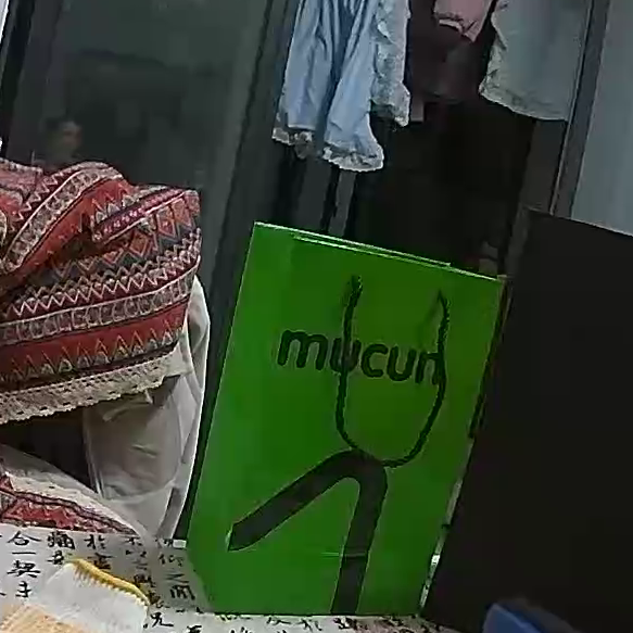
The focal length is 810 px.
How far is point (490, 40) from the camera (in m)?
2.755
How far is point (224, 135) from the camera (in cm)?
199.7
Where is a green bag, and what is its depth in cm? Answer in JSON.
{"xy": [357, 351], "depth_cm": 54.7}
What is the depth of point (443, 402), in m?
0.574
